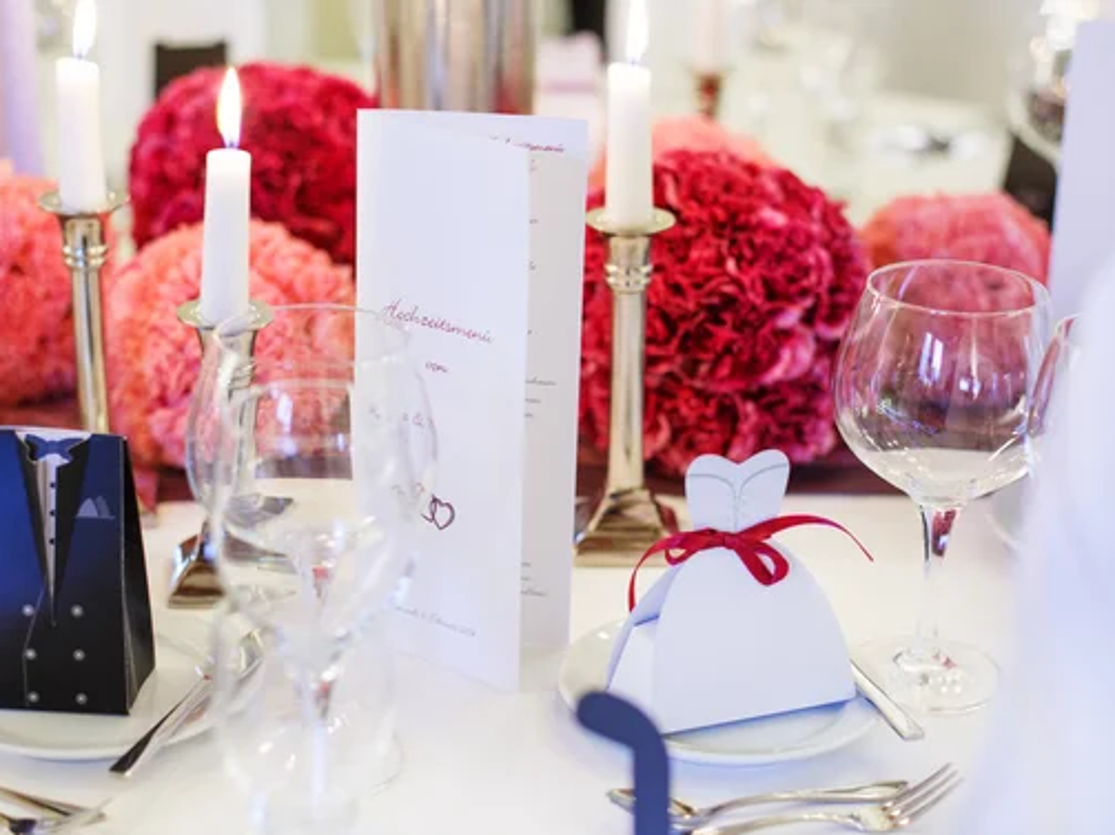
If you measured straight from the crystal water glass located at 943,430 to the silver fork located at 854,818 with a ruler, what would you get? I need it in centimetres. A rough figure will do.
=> approximately 16 centimeters
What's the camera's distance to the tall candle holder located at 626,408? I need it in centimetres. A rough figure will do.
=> approximately 111 centimeters
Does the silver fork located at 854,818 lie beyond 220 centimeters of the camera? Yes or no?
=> no
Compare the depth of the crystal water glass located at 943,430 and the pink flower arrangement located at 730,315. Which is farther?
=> the pink flower arrangement
